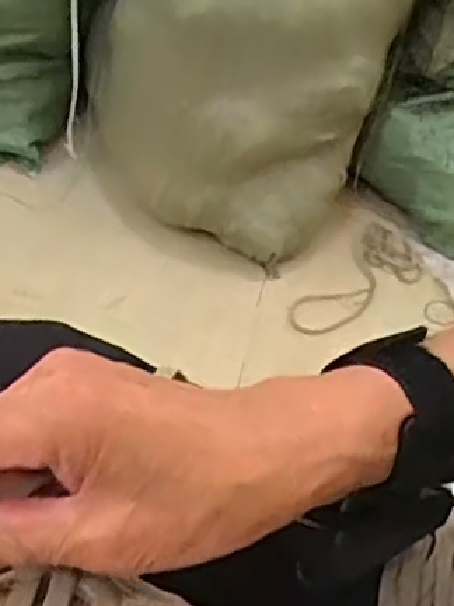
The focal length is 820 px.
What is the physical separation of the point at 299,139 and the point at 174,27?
0.729 feet

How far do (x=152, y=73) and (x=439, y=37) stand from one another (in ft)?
1.338

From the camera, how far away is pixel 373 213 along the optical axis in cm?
126.4

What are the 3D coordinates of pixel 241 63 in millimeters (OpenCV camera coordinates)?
(19, -306, 1051)

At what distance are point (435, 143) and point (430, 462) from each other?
97.0 cm

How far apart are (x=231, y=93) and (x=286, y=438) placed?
2.910ft

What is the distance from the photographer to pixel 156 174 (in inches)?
49.32

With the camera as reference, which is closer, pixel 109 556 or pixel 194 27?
pixel 109 556

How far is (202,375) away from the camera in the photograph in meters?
1.085

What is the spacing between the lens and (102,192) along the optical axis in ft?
4.312

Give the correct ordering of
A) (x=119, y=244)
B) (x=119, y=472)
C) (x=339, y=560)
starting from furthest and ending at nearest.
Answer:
(x=119, y=244) → (x=339, y=560) → (x=119, y=472)

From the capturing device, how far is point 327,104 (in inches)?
42.76

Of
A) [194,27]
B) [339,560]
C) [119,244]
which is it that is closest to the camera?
[339,560]

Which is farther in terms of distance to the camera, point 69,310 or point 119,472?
point 69,310

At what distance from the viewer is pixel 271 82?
3.491 feet

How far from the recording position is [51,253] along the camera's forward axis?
118.6 cm

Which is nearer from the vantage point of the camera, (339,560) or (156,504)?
(156,504)

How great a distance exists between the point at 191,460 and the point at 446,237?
1.076 m

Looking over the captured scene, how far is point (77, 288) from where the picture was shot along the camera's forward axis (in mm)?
1105

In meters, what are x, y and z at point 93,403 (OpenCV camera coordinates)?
(-0.039, 0.029, 0.238)

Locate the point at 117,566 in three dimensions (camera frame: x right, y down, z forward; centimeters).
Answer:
(-3.3, 7.9, 24.3)

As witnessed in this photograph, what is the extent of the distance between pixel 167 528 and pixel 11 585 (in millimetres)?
63

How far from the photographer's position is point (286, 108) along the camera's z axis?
108.9 cm
